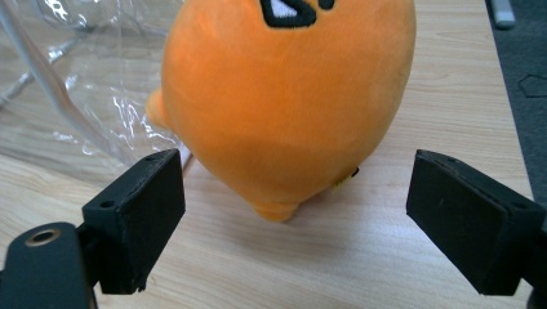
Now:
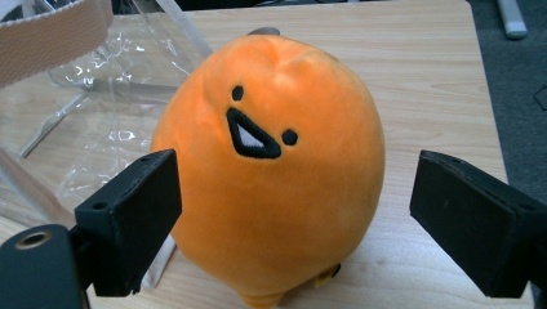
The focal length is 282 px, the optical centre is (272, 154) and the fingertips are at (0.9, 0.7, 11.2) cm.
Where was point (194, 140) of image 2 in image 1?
[219, 19]
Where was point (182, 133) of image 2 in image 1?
[205, 15]
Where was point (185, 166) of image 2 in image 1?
[208, 49]
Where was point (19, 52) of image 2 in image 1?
out of view
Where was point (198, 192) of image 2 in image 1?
[222, 73]
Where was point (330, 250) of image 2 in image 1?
[358, 134]
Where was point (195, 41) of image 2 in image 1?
out of view
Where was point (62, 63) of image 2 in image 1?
out of view
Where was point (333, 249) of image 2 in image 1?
[361, 133]
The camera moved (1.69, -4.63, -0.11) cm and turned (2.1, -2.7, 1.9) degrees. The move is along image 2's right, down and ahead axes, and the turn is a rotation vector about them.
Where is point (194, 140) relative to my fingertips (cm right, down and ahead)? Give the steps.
Match in image 1: (219, 19)
Lens distortion: small
Corrected for the turn = (219, 19) rotated by (-2.1, 2.7, -1.9) degrees = (229, 34)
Shift in y = 34 - 140 = -106 px
Pixels from centre = 34 - 154 = -120 px
Depth = (focal length * move down - pixels from centre * move ahead) / shift = (282 * (-4.63) - (-120) * (-0.11)) / (-106) = (-1305.66 - 13.2) / (-106) = -1318.86 / (-106) = 12.4 cm
Right of the camera = (x - centre x) * depth / focal length = (194 - 272) * 12.4 / 282 = -3.4 cm
Down from the camera = (y - centre y) * depth / focal length = (140 - 154) * 12.4 / 282 = -0.6 cm
From the fingertips = (right, down, depth) - fingertips = (-3.4, -0.6, 12.4) - (0.9, 0.7, 11.2) = (-4.3, -1.3, 1.2) cm
Between the fingers? no
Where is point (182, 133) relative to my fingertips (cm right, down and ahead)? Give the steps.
Match in image 1: (205, 15)
Lens distortion: small
Corrected for the turn = (205, 15) rotated by (-2.1, 2.7, -1.9) degrees = (216, 31)
Shift in y = 31 - 133 = -102 px
Pixels from centre = 31 - 154 = -123 px
Depth = (focal length * move down - pixels from centre * move ahead) / shift = (282 * (-4.63) - (-123) * (-0.11)) / (-102) = (-1305.66 - 13.53) / (-102) = -1319.19 / (-102) = 12.9 cm
Right of the camera = (x - centre x) * depth / focal length = (182 - 272) * 12.9 / 282 = -4.1 cm
Down from the camera = (y - centre y) * depth / focal length = (133 - 154) * 12.9 / 282 = -1.0 cm
From the fingertips = (right, down, depth) - fingertips = (-4.1, -1.0, 12.9) - (0.9, 0.7, 11.2) = (-5.0, -1.7, 1.7) cm
Between the fingers? no
